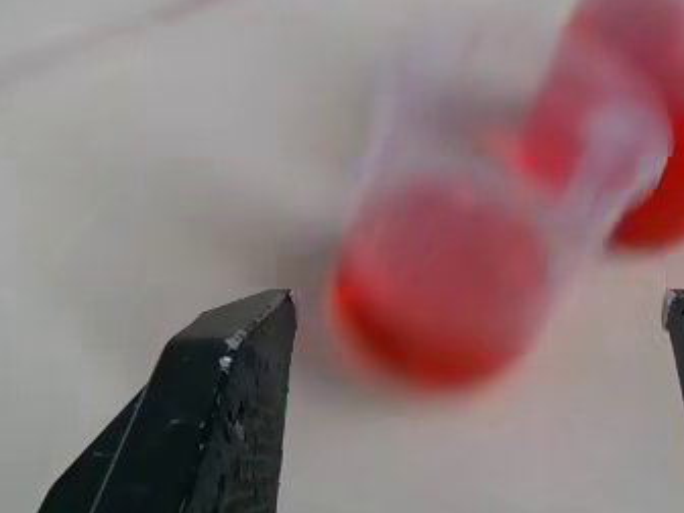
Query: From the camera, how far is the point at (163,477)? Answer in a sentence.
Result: From the lens, the point at (163,477) is about 6.4 cm away.
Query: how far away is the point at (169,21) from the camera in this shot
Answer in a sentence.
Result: The distance from the camera to the point at (169,21) is 31.4 cm.
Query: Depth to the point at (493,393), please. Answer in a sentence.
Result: The point at (493,393) appears at a camera distance of 22.5 cm.
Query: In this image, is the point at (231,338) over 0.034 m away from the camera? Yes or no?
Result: Yes.
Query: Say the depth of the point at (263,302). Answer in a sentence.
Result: In this image, the depth of the point at (263,302) is roughly 9.4 cm.
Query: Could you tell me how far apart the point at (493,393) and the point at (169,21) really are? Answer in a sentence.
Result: The point at (169,21) lies at a distance from the point at (493,393) of about 19.1 cm.
